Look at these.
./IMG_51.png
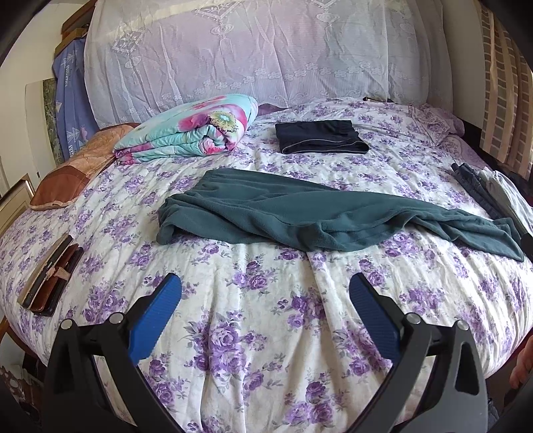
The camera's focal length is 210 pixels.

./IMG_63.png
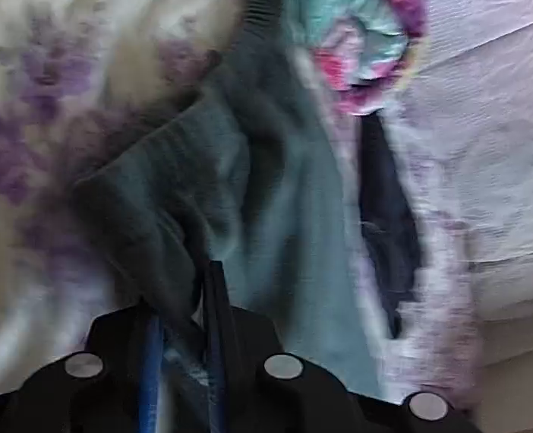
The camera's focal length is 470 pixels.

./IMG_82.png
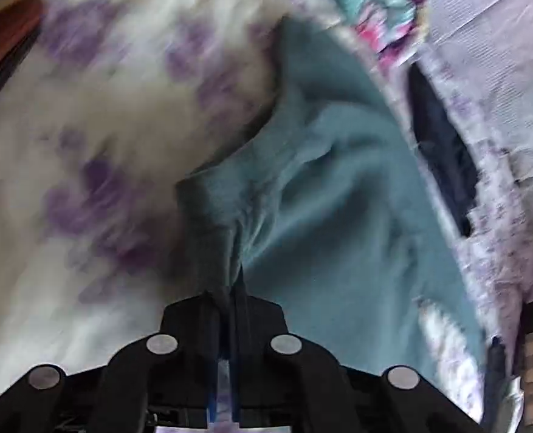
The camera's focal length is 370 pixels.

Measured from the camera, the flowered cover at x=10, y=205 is 8.1 cm away.
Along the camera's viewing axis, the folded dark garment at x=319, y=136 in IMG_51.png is 53.0 cm out.
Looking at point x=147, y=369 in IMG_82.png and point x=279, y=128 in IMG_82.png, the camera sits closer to point x=147, y=369 in IMG_82.png.
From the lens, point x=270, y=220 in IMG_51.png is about 27.1 cm away.
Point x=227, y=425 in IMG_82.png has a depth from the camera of 12.1 cm.
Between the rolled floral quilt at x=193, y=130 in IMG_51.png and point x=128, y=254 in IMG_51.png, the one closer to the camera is point x=128, y=254 in IMG_51.png.
